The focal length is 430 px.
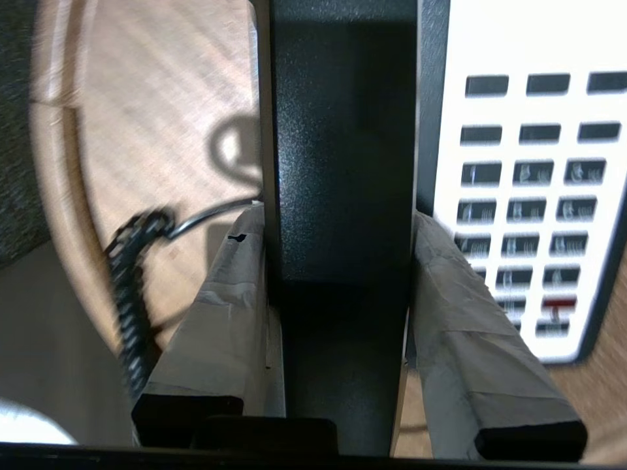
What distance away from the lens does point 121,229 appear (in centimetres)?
21.7

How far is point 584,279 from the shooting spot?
186 millimetres

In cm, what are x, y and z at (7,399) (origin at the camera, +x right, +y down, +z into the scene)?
(-24.3, 13.1, 32.7)

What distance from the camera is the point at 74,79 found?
19.5cm

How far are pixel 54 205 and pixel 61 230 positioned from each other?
1.3 centimetres

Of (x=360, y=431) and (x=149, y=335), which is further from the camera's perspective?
(x=149, y=335)

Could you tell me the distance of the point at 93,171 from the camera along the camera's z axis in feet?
0.688

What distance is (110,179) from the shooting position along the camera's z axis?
0.692 feet

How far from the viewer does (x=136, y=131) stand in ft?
0.671

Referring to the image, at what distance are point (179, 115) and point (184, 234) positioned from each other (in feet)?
0.195

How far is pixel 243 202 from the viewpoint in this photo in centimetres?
21.2

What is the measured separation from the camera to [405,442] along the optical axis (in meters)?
0.235

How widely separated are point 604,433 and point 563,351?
89 millimetres

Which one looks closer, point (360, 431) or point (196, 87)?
point (360, 431)

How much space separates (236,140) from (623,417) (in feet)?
0.852

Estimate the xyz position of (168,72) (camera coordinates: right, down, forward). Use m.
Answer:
(-0.067, -0.075, 0.195)
